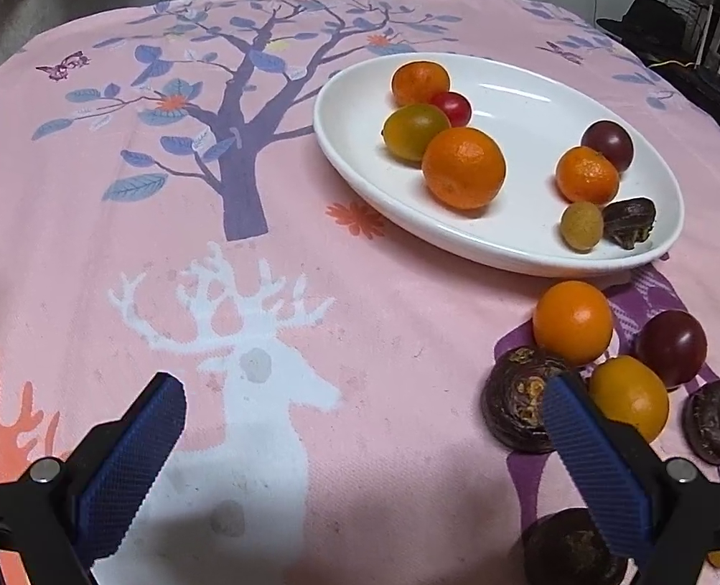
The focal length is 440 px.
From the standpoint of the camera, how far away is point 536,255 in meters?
0.18

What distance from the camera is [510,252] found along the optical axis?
181 millimetres

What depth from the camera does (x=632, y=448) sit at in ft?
0.24

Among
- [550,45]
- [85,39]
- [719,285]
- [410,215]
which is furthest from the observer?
[550,45]

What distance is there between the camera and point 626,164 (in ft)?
0.87

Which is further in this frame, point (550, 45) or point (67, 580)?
point (550, 45)

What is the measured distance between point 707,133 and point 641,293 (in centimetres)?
32.4

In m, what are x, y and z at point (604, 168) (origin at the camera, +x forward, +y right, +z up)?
(0.236, 0.152, 0.074)

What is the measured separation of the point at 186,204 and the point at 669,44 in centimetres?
133.2

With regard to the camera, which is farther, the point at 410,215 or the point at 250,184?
the point at 250,184

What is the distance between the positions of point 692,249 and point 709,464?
0.16m

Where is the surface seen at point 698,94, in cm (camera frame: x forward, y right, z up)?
(77.1, 84.4, 46.9)

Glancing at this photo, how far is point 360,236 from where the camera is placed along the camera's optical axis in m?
0.23

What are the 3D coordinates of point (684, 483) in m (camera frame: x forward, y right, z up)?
(0.061, 0.060, -0.037)

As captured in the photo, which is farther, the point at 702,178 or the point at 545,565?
the point at 702,178

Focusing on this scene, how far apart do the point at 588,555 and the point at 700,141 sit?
441 millimetres

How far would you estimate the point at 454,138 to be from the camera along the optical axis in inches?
8.47

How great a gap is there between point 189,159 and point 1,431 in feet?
0.67

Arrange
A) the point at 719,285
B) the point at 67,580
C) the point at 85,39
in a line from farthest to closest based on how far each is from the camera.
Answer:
the point at 85,39, the point at 719,285, the point at 67,580

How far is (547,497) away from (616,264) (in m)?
0.11

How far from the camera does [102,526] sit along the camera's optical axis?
0.213 feet

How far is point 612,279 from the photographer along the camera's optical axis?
8.79 inches

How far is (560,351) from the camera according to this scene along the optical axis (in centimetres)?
17.3
